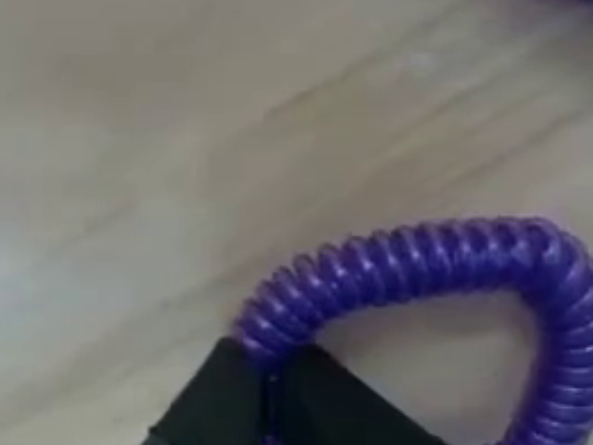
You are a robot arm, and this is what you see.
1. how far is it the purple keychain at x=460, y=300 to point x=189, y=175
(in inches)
1.6 inches
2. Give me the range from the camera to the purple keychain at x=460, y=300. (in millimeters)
100 millimeters
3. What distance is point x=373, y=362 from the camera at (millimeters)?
104 millimeters
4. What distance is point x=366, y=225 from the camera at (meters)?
0.095 meters
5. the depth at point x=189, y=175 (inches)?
3.6 inches
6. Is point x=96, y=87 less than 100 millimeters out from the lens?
Yep
